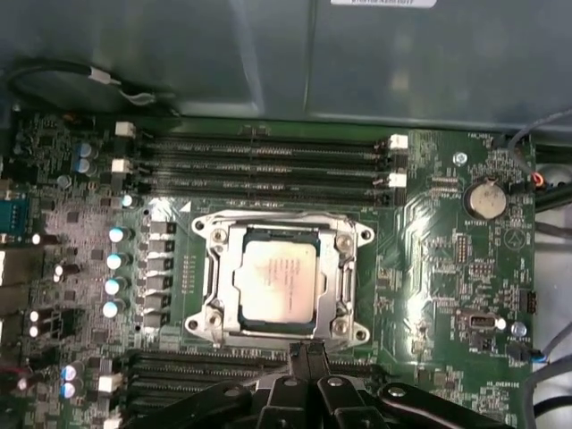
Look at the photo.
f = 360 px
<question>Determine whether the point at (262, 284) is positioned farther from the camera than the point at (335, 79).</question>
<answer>yes</answer>
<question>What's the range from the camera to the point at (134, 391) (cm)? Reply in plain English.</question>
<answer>19.2 centimetres from the camera.</answer>
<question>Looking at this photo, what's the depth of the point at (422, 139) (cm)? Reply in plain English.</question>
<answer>The depth is 20.3 centimetres.</answer>
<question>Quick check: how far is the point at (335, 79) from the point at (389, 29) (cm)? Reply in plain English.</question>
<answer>That's roughly 4.1 centimetres.</answer>
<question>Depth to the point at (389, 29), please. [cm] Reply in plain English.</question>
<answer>11.5 centimetres, roughly.</answer>
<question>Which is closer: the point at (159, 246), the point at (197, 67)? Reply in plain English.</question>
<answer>That's the point at (197, 67).</answer>
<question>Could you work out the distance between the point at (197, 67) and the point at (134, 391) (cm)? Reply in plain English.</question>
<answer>Approximately 17.1 centimetres.</answer>
